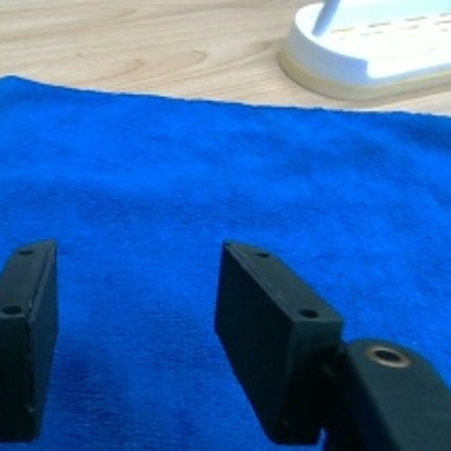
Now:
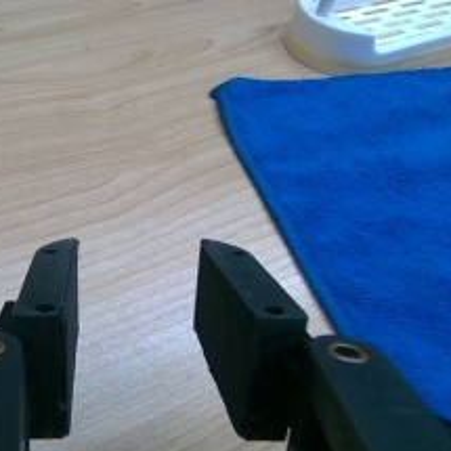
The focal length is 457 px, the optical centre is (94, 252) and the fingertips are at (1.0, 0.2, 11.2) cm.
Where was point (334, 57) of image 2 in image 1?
[327, 78]
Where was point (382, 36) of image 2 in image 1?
[377, 60]
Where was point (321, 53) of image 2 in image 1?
[315, 73]
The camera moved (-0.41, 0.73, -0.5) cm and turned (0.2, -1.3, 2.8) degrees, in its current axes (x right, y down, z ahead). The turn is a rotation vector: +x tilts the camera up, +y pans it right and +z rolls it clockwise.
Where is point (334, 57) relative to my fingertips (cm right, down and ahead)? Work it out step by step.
Match in image 1: (327, 78)
Lens distortion: small
With the camera's turn undone = (327, 78) rotated by (-0.2, 1.3, -2.8) degrees = (331, 66)
Disparity in y = 66 - 57 = 9 px, too small to triangulate
Estimated depth: about 25.6 cm
Right of the camera: about 13.6 cm
Down from the camera: about -11.0 cm
From the fingertips = (right, down, depth) - fingertips = (13.6, -11.0, 25.6) - (1.0, 0.2, 11.2) = (12.6, -11.2, 14.4) cm
Between the fingers? no
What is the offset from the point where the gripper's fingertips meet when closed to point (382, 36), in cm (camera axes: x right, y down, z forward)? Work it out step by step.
Match in image 1: (377, 60)
Lens distortion: small
With the camera's turn undone = (377, 60) rotated by (-0.2, 1.3, -2.8) degrees = (381, 45)
Disparity in y = 45 - 36 = 9 px, too small to triangulate
Estimated depth: about 26.7 cm
Right of the camera: about 17.0 cm
Down from the camera: about -12.8 cm
From the fingertips = (right, down, depth) - fingertips = (17.0, -12.8, 26.7) - (1.0, 0.2, 11.2) = (16.0, -13.0, 15.5) cm
Between the fingers? no
